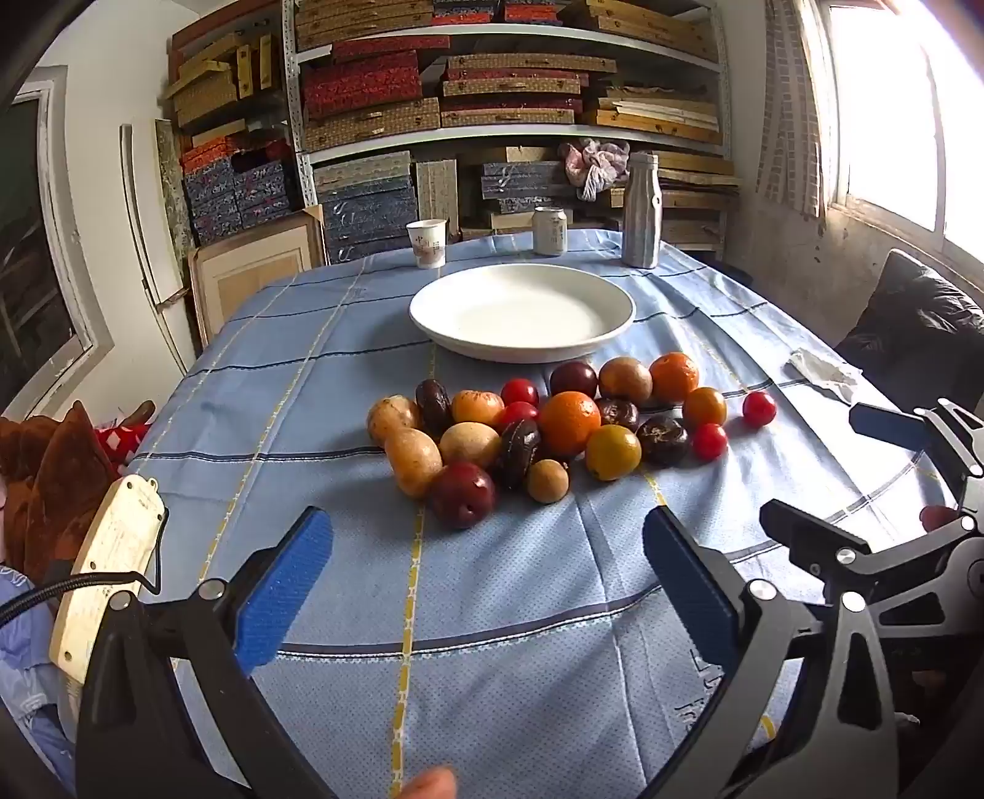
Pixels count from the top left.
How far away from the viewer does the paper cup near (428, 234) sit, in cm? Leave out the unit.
61.1
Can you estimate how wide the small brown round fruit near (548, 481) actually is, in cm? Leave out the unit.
2.7
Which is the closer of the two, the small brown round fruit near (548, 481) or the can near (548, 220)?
small brown round fruit
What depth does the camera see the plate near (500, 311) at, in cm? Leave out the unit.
45.8
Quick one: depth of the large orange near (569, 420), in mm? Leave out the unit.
246
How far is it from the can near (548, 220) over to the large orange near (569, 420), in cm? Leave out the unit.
51.4
